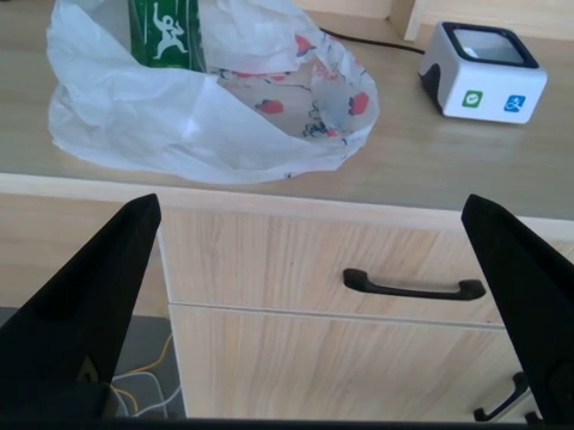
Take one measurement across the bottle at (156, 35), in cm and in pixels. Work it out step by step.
True size ≈ 5.8 cm
Edges: (130, 35), (200, 35)
Size in pixels = 200 - 130 = 70 px
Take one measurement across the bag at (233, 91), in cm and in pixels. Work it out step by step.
True size ≈ 27.3 cm
Edges: (55, 91), (376, 91)
Size in pixels = 376 - 55 = 321 px
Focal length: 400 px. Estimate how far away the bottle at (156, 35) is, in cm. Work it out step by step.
Distance from the camera = focal length · true size / size in pixels = 400 · 5.8 / 70 = 33.1 cm
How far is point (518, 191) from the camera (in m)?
0.33
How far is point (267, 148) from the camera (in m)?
0.23
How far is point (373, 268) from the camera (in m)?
0.34
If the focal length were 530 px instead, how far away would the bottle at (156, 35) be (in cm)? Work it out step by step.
Distance from the camera = focal length · true size / size in pixels = 530 · 5.8 / 70 = 43.9 cm
